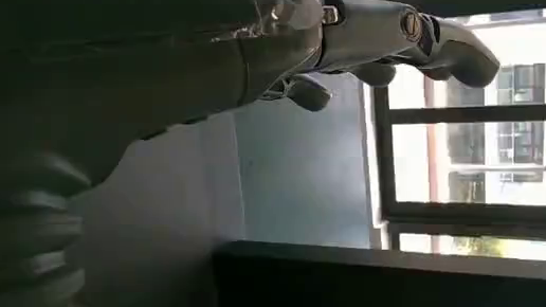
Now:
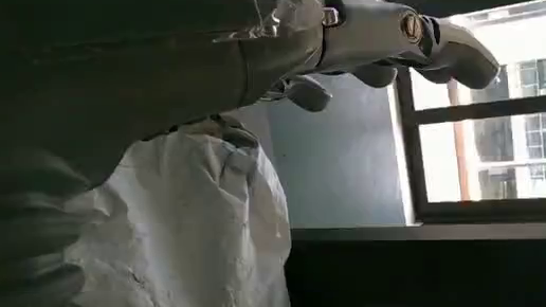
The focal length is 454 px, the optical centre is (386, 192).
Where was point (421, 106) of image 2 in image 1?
[396, 106]
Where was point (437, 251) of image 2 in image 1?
[387, 277]
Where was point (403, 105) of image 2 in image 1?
[379, 103]
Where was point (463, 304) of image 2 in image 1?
out of view
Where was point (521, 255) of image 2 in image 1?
[463, 287]
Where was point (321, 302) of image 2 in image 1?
out of view
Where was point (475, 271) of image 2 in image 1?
[421, 299]
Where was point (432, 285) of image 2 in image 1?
out of view
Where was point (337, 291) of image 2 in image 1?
out of view
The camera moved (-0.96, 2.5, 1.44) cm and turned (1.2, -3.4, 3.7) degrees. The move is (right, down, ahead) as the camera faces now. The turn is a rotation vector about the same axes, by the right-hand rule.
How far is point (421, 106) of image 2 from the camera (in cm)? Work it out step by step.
Same point in image 1: (396, 106)
Lens distortion: small
With the camera's turn undone = (396, 106) rotated by (-1.2, 3.4, -3.7) degrees = (418, 114)
Disparity in y = 114 - 106 = 8 px, too small to triangulate
Depth by eye ≈ 240.0 cm
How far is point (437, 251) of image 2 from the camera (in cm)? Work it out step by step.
Same point in image 1: (387, 277)
Lens distortion: small
With the camera's turn undone = (387, 277) rotated by (-1.2, 3.4, -3.7) degrees = (420, 286)
Disparity in y = 286 - 251 = 35 px
Pixels from centre = 286 - 192 = 94 px
Depth = (focal length · move down - pixels from centre · move ahead) / disparity = (454 · 2.5 - 94 · 1.44) / 35 = (1135 - 135.36) / 35 = 999.64 / 35 = 28.6 cm
